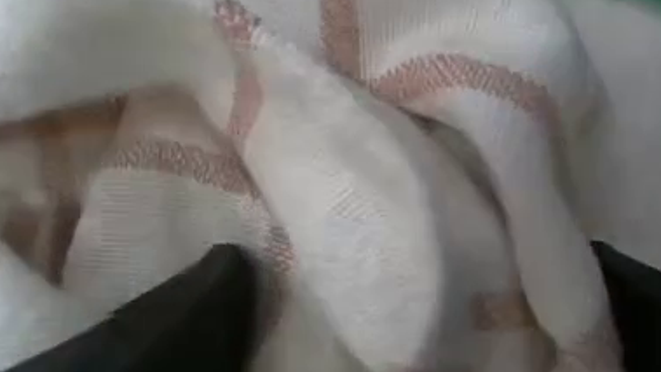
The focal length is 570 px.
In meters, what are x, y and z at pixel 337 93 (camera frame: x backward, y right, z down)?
(-0.089, 0.001, -0.015)

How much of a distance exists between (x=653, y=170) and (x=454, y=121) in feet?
0.195

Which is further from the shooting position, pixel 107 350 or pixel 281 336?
pixel 281 336

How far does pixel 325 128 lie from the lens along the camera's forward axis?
0.089 metres

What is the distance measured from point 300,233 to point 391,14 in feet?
0.135

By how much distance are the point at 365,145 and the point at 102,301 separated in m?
0.054

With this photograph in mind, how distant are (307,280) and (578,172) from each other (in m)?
0.063

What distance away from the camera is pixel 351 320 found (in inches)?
3.30

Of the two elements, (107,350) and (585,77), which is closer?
(107,350)

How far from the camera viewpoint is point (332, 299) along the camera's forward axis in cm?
8.5

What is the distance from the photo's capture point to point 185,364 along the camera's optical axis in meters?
0.077

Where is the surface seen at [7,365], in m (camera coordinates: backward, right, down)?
(-0.089, -0.050, 0.028)

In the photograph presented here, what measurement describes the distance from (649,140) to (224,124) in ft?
0.300

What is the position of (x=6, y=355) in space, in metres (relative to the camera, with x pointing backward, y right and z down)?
(-0.090, -0.050, 0.026)

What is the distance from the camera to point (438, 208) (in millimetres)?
84

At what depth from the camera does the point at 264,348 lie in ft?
0.313

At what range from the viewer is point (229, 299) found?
0.091 meters

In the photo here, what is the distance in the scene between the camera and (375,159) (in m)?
0.086

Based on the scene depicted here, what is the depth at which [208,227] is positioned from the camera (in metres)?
0.103

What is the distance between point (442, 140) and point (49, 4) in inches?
2.65

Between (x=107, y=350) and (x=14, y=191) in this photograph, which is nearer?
(x=107, y=350)
